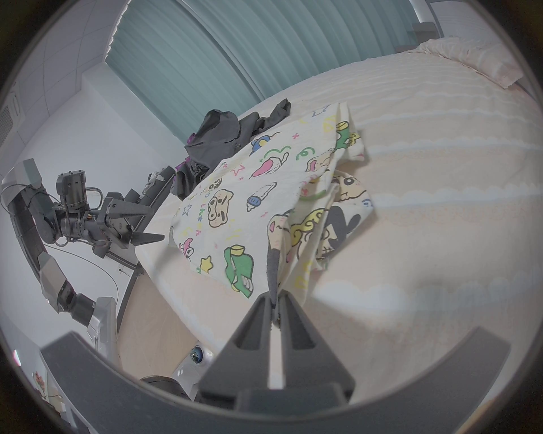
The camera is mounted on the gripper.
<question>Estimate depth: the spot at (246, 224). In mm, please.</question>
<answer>It's 122 mm away.</answer>
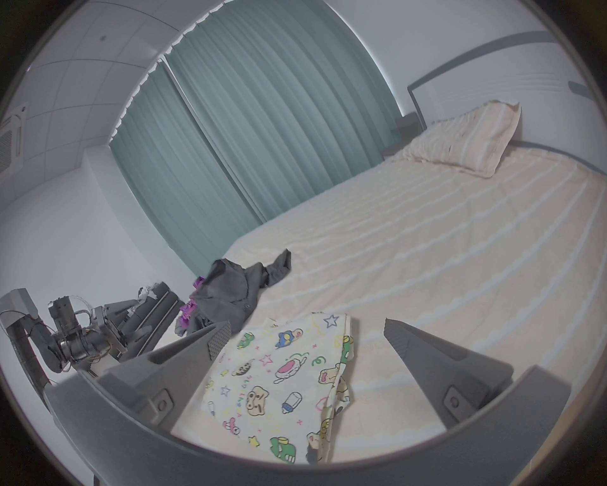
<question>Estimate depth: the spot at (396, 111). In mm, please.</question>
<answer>It's 1162 mm away.</answer>
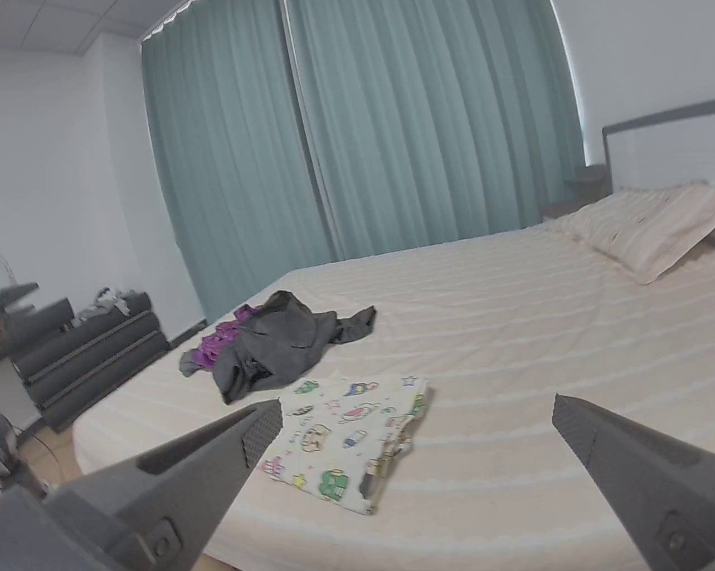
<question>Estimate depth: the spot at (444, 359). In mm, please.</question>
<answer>It's 561 mm away.</answer>
